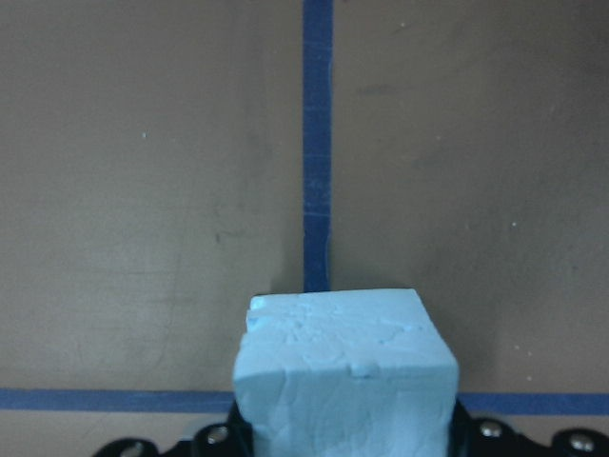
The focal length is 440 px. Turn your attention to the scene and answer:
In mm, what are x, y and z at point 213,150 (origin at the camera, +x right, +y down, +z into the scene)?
(-33, -28, 158)

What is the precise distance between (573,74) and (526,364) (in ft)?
0.353

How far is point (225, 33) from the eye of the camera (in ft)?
0.490

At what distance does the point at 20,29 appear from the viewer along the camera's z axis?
0.493 feet

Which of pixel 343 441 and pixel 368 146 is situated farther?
pixel 368 146

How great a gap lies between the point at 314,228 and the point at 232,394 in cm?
7.6

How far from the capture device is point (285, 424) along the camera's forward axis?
11.5 cm

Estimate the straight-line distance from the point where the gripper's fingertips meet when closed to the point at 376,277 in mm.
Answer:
42

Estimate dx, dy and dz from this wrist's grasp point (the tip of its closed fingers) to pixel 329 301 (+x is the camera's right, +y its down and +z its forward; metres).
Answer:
(-0.004, -0.033, -0.009)

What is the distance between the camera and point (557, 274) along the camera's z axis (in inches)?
6.48

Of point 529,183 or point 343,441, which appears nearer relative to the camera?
point 343,441

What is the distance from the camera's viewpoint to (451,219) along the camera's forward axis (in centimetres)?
16.1

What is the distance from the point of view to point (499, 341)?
17.1 centimetres

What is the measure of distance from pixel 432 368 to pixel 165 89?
12.4 cm

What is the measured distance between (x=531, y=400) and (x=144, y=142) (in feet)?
0.585

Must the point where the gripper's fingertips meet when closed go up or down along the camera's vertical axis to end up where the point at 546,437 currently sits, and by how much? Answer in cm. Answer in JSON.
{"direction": "down", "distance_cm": 2.7}

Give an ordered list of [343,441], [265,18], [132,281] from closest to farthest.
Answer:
[343,441], [265,18], [132,281]

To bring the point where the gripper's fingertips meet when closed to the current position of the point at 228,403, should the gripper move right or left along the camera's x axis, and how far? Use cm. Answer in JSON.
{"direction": "left", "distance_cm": 4.3}

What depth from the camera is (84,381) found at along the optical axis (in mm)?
178

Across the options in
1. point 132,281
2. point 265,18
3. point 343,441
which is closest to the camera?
point 343,441

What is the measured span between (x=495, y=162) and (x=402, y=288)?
0.185ft

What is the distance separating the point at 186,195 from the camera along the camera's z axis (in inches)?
6.35

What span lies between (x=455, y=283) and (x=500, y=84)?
0.237ft

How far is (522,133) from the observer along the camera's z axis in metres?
0.154

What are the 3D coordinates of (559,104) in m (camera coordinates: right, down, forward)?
(0.087, -0.043, 0.152)

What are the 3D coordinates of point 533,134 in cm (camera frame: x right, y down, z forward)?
(7.9, -3.3, 15.4)
